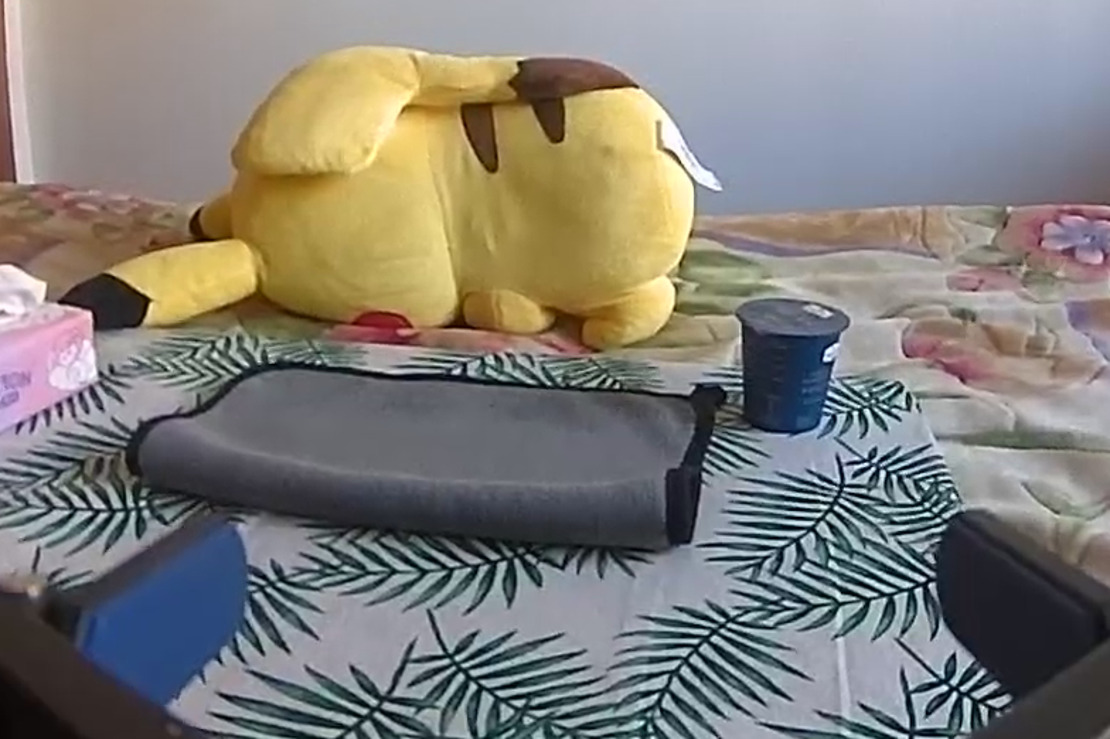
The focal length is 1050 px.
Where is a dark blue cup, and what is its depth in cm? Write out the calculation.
Pixel: (785, 334)
Edges: (773, 432), (795, 299)
Apparent size = sqrt((795 - 773)^2 + (432 - 299)^2) = 135 px
Physical size: about 7.9 cm
Depth = focal length * physical size / apparent size = 1050 * 7.9 / 135 = 61.4 cm
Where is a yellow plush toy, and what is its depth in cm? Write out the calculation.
Pixel: (501, 194)
Edges: (387, 312), (397, 49)
Apparent size = sqrt((397 - 387)^2 + (312 - 49)^2) = 263 px
Physical size: about 21.2 cm
Depth = focal length * physical size / apparent size = 1050 * 21.2 / 263 = 84.6 cm
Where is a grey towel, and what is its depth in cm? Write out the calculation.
Pixel: (431, 456)
Edges: (137, 441), (701, 468)
Apparent size = sqrt((701 - 137)^2 + (468 - 441)^2) = 565 px
Physical size: about 29.3 cm
Depth = focal length * physical size / apparent size = 1050 * 29.3 / 565 = 54.5 cm
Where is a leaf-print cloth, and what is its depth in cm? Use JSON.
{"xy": [776, 660], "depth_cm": 39.5}
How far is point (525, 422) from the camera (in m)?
0.590
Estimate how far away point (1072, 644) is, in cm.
9.2
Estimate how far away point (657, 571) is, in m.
0.458
